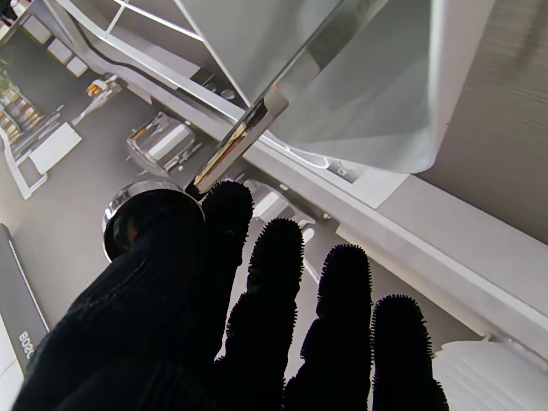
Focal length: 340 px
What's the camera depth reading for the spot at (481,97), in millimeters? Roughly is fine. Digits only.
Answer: 225
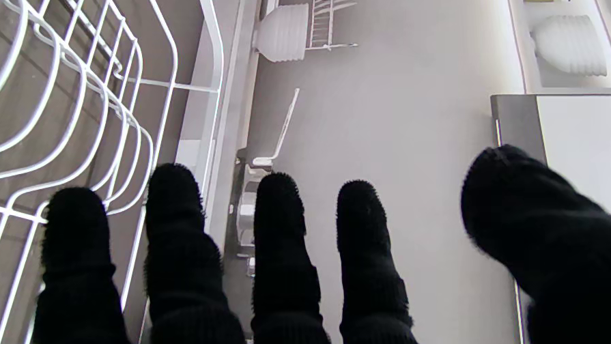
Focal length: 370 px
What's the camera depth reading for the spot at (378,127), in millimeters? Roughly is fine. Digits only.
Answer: 571
